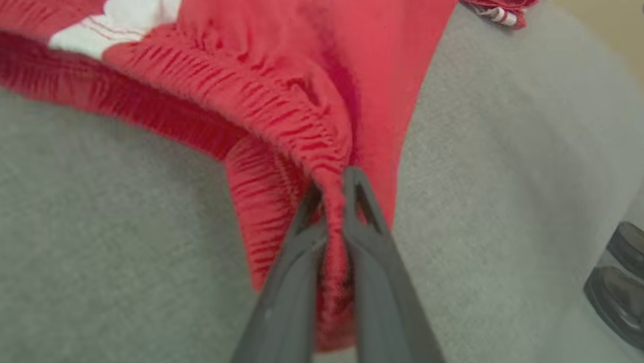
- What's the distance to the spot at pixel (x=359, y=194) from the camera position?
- ~4 inches.
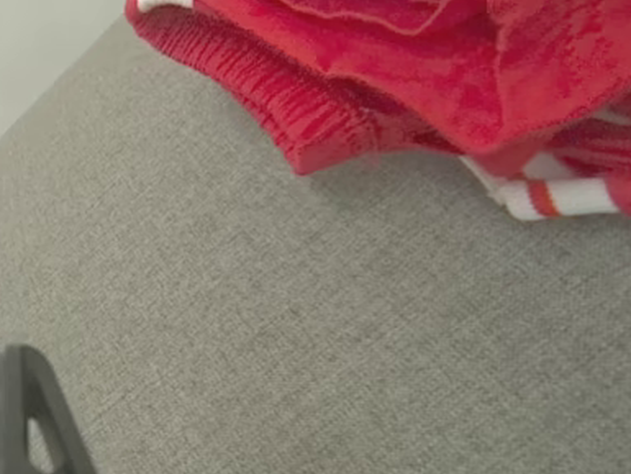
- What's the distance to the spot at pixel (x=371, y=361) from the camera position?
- ~9 inches.
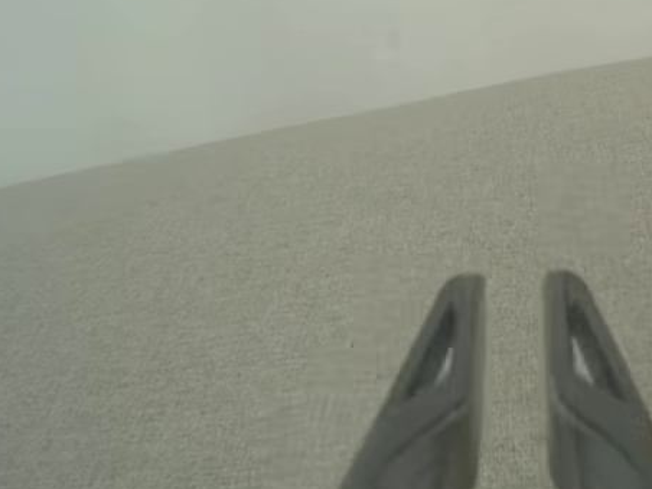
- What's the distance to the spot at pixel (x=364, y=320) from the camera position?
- ~11 inches.
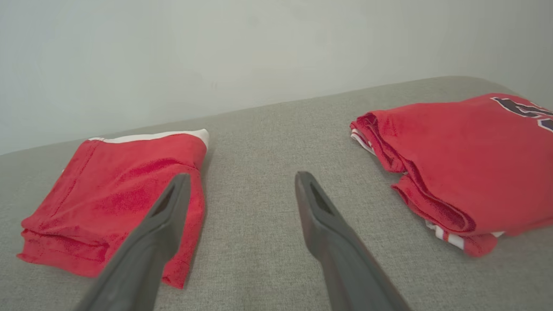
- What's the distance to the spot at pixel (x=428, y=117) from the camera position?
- ~11 inches.
